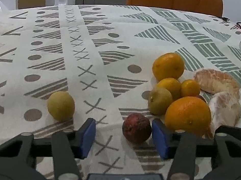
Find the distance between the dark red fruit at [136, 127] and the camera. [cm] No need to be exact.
approximately 15 cm
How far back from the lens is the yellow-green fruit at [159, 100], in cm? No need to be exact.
approximately 18 cm
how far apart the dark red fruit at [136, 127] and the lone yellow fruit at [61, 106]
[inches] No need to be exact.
approximately 3 in
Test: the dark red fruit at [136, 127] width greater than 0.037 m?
no
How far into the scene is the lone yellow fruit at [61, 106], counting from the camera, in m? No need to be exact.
approximately 0.16 m
